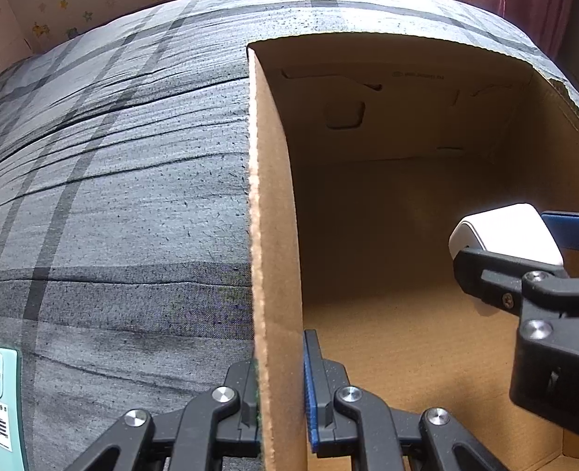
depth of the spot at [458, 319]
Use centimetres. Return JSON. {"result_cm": 16}
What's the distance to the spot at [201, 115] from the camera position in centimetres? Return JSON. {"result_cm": 29}
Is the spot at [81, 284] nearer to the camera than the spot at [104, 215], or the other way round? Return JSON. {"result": "spot at [81, 284]"}
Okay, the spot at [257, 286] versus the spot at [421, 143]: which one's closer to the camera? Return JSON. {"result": "spot at [257, 286]"}
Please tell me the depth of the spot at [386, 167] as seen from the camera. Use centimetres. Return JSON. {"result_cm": 23}
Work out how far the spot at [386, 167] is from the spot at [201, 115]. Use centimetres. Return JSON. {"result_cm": 20}
